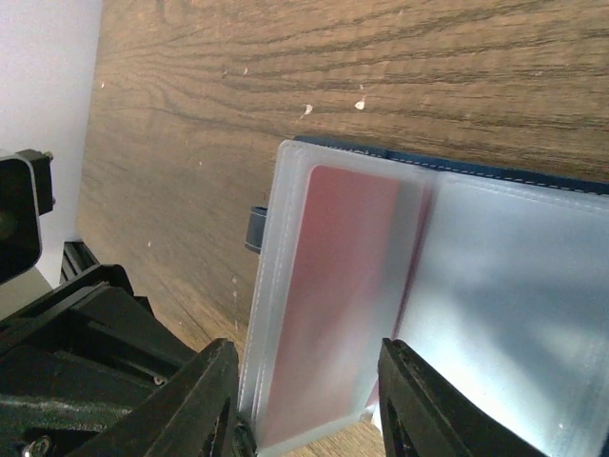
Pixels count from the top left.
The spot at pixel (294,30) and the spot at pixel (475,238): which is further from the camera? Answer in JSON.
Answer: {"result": "spot at pixel (294,30)"}
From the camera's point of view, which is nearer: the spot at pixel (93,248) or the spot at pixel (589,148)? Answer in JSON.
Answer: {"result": "spot at pixel (589,148)"}
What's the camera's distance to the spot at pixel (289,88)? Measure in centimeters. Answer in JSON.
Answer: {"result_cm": 19.7}
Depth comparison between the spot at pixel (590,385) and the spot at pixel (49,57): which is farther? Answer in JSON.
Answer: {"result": "spot at pixel (49,57)"}
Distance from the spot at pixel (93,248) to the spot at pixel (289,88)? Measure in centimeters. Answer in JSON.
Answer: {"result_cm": 38.0}
